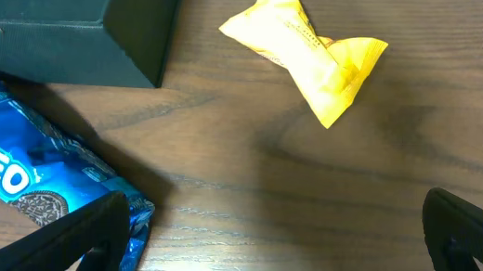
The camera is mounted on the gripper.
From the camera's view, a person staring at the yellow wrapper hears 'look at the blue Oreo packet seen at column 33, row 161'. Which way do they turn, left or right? left
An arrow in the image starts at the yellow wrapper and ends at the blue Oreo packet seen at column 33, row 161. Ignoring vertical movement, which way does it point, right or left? left
